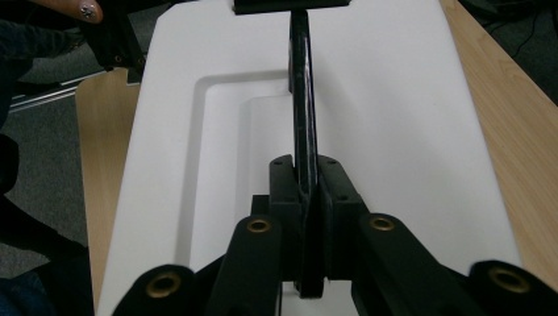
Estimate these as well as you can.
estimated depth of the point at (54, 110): 120.4 cm.
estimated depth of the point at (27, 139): 114.8 cm.
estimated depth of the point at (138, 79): 41.2 cm.
